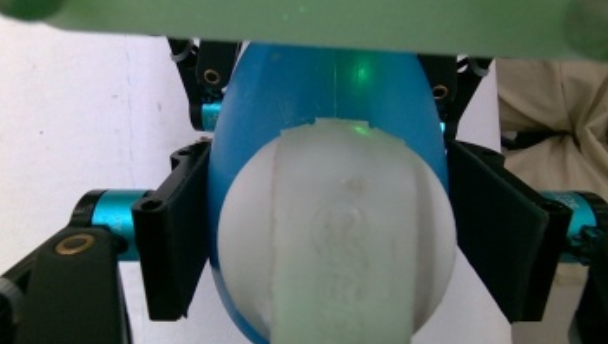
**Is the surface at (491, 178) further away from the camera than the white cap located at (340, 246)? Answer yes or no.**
yes

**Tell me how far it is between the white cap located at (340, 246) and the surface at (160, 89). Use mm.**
about 293 millimetres

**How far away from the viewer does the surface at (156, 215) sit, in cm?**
about 7.6 centimetres

